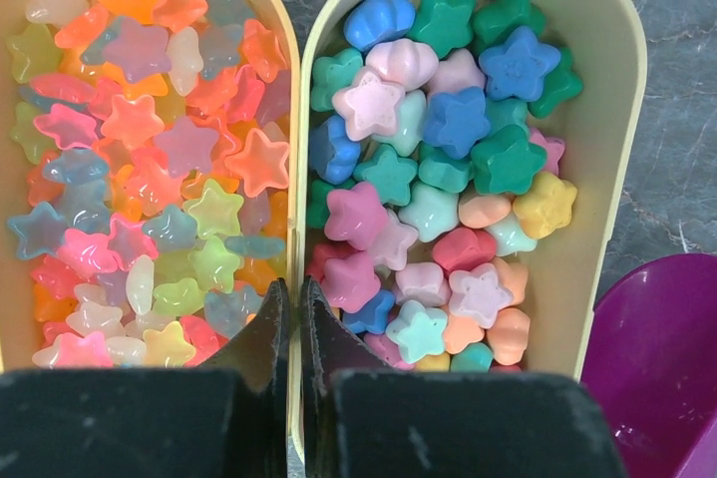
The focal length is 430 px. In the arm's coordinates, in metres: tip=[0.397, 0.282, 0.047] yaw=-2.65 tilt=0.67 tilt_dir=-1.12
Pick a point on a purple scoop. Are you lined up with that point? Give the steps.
Purple scoop: pixel (654, 368)
Going straight down, the gripper lands at: (297, 284)
Gap right in the image: about 0.130 m
Gap up in the image: about -0.030 m
Image right, in the arm's axes = (cos(yaw), sin(yaw)) = (cos(-2.65), sin(-2.65)) = (-0.882, -0.472)
Image up, in the arm's axes = (-sin(yaw), cos(yaw)) = (0.472, -0.882)
Move = gap right * image right + gap up * image up = 0.130 * (-0.882, -0.472) + (-0.030) * (0.472, -0.882) = (-0.129, -0.035) m
Target = tip + move = (0.397, 0.282) + (-0.129, -0.035) = (0.268, 0.247) m
Length of the move = sqrt((-0.129)^2 + (-0.035)^2) = 0.134 m
Lined up (within 0.02 m)? 0.134 >= 0.02, so no
